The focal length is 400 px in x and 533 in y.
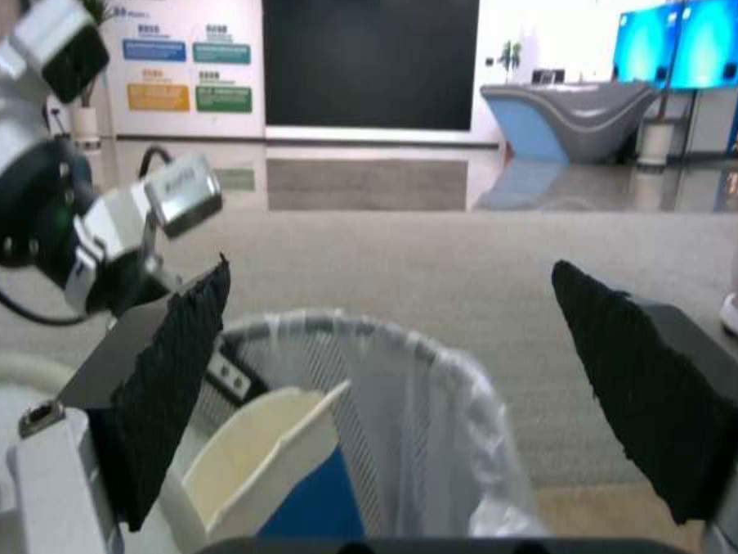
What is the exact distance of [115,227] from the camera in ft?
0.789

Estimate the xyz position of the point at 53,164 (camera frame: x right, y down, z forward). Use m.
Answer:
(-0.193, -0.052, 0.238)

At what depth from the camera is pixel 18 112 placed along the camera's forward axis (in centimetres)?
23.4

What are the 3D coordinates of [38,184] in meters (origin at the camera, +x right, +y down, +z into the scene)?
(-0.198, -0.041, 0.232)

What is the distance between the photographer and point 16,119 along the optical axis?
233 mm

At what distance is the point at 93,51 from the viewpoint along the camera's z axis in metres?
0.257

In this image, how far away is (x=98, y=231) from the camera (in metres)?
0.237

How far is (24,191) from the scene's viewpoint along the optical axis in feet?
0.755

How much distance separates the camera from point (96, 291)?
238mm

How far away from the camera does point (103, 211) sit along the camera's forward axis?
24.1 cm

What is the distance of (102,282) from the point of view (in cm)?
23.8
